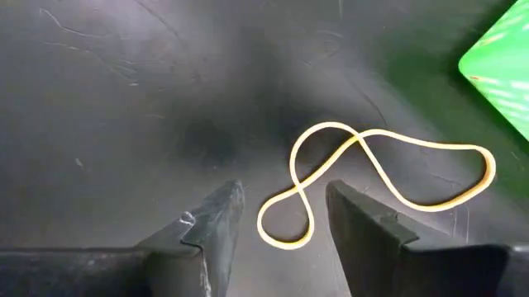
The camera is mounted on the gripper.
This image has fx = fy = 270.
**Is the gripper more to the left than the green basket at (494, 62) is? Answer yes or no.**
yes

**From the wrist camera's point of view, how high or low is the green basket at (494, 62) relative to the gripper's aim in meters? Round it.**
Should be 0.05 m up.

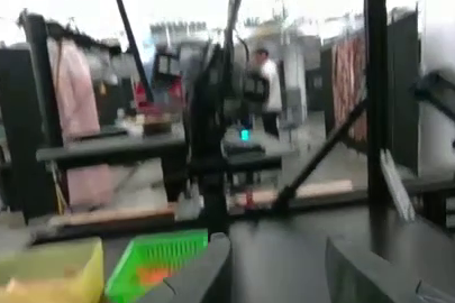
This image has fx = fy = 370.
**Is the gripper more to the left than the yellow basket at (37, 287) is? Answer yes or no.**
no

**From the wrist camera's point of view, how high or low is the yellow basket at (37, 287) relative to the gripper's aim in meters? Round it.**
Should be 0.20 m down.

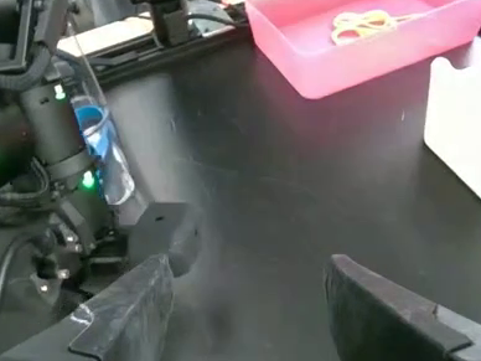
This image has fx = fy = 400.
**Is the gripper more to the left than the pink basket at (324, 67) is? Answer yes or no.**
yes

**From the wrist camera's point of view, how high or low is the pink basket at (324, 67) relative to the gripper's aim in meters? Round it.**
Should be 0.04 m up.

